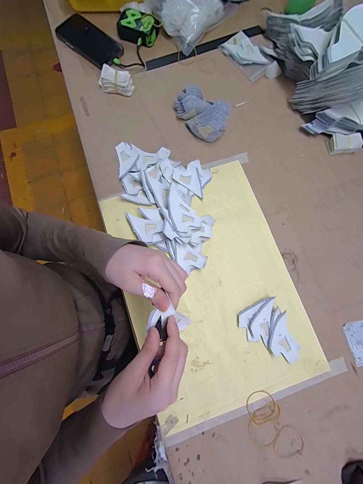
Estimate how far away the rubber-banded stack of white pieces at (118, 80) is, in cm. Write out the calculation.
Endpoints: (99, 77), (134, 87)
Real size: about 8.3 cm
Apparent size = sqrt((134 - 99)^2 + (87 - 77)^2) = 36 px
Focal length: about 200 px
Depth = focal length * real size / apparent size = 200 * 8.3 / 36 = 46.1 cm
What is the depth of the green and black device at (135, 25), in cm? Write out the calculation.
Endpoints: (117, 20), (158, 34)
Real size: about 10.4 cm
Apparent size = sqrt((158 - 117)^2 + (34 - 20)^2) = 43 px
Depth = focal length * real size / apparent size = 200 * 10.4 / 43 = 48.4 cm
